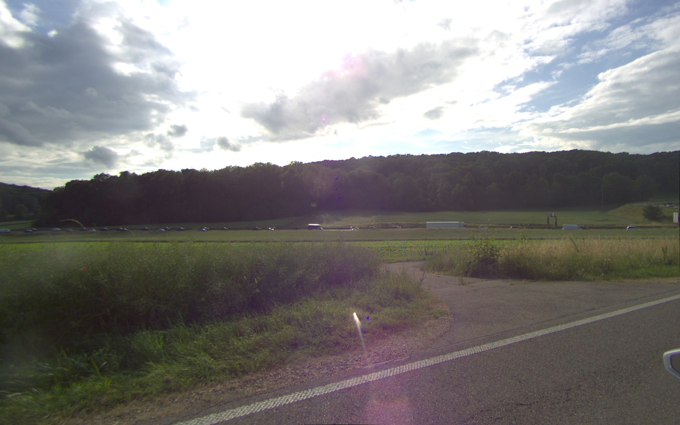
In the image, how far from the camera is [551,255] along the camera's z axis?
1184cm

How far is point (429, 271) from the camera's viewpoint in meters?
13.7

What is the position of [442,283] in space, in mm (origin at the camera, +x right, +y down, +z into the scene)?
(2780, 1848, 9746)

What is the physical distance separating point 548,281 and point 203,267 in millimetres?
8538

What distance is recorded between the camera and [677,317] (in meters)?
5.33

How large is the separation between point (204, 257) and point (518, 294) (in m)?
6.05

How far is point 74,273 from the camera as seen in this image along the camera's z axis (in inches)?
171

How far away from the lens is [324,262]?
7453 millimetres

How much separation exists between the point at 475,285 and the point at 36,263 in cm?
867

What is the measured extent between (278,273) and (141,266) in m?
2.42

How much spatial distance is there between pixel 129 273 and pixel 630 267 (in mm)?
12876

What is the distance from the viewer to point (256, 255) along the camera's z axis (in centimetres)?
608

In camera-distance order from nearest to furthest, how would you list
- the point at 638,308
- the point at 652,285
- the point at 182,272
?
the point at 182,272 → the point at 638,308 → the point at 652,285

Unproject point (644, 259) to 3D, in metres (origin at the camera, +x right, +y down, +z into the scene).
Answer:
(10.51, 1.50, 12.16)

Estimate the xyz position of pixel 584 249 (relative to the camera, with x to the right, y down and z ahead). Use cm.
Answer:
(825, 113, 1187)

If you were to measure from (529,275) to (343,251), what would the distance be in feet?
21.1

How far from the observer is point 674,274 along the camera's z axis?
971 cm

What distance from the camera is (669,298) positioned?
6756mm

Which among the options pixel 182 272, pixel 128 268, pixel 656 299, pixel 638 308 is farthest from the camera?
pixel 656 299

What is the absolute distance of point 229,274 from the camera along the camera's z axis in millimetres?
5896

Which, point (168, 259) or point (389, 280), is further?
point (389, 280)

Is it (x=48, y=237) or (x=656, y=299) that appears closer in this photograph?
(x=48, y=237)
